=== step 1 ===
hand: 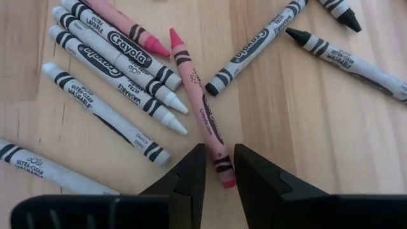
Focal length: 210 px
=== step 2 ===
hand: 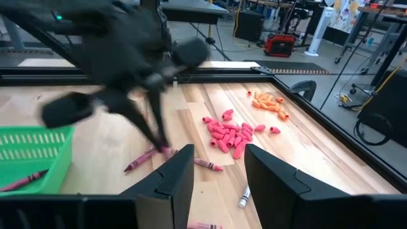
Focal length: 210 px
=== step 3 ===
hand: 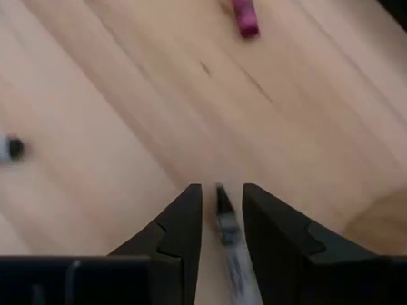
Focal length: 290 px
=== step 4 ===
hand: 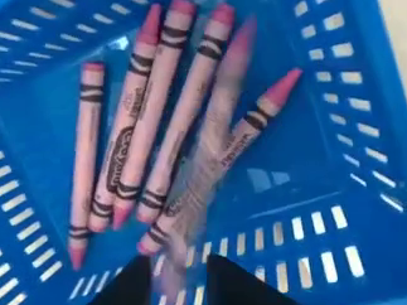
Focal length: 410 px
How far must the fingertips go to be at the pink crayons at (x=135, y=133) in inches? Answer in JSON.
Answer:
{"value_in": 2.4}
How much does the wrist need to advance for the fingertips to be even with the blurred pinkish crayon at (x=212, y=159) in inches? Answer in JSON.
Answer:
{"value_in": 1.9}
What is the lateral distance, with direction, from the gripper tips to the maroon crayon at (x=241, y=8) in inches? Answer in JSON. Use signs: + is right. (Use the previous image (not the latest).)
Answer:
{"right_in": 0.3}
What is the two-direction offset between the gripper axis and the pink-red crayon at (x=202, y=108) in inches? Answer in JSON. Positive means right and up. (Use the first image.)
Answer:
{"right_in": -0.4, "up_in": 0.8}
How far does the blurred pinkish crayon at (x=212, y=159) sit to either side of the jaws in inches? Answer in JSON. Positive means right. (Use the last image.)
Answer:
{"right_in": 0.5}
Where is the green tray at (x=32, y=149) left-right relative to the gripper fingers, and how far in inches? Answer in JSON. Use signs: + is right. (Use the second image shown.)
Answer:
{"right_in": -10.1}
